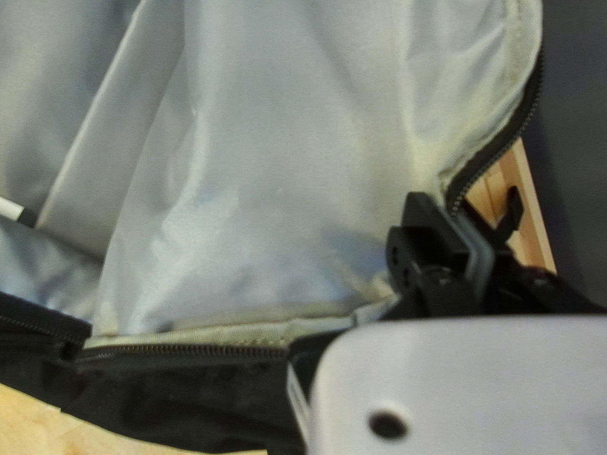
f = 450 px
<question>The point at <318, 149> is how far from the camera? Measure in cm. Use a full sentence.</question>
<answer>Measured from the camera, the point at <318, 149> is 17.5 cm away.</answer>
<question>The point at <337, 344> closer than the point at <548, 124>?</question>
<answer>Yes.</answer>
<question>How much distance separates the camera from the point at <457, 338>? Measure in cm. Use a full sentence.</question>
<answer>The depth at the point at <457, 338> is 8.0 cm.</answer>
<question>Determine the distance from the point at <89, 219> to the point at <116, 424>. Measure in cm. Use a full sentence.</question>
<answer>From the point at <89, 219> to the point at <116, 424> it is 10.9 cm.</answer>
